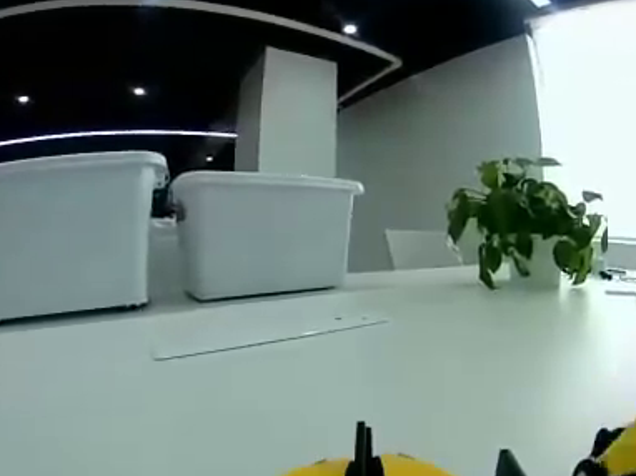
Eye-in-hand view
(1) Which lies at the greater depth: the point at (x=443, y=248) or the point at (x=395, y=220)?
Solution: Comparing the point at (x=395, y=220) and the point at (x=443, y=248), the more distant object is the point at (x=395, y=220).
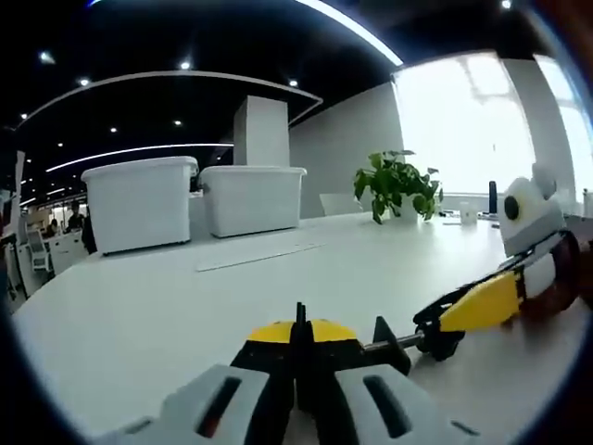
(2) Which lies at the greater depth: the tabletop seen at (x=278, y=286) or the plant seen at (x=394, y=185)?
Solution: Comparing the plant seen at (x=394, y=185) and the tabletop seen at (x=278, y=286), the more distant object is the plant.
